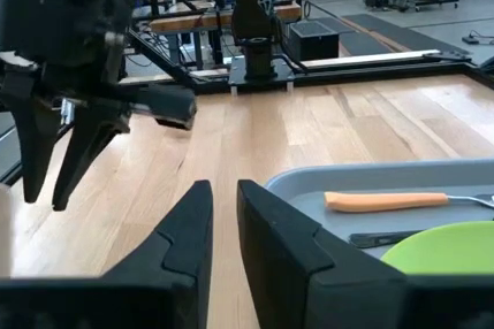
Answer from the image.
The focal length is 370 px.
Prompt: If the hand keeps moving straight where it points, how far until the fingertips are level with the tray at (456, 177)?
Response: 23.9 cm from the fingertips.

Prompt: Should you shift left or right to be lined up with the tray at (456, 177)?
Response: My answer: right.

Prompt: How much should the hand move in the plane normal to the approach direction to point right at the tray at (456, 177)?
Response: Move the gripper 25.6 cm to the right and 12.0 cm down.

